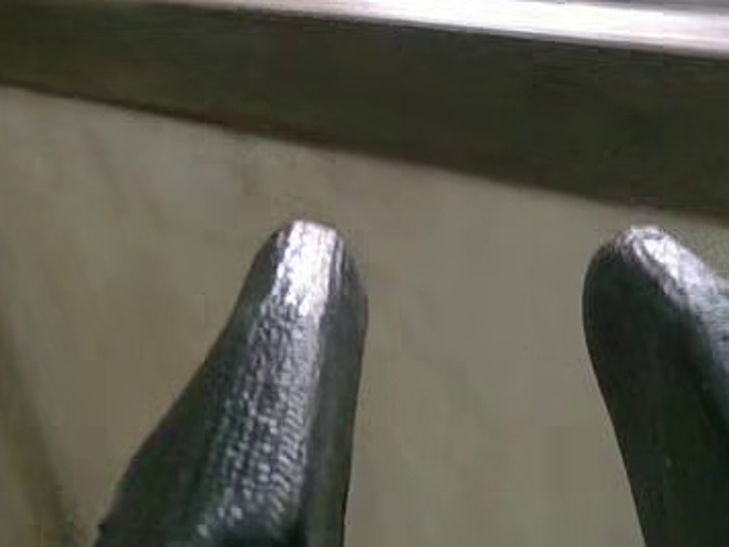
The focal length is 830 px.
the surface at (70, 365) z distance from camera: 934 mm.
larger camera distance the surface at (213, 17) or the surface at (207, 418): The surface at (213, 17).
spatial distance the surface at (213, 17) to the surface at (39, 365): 611 mm.
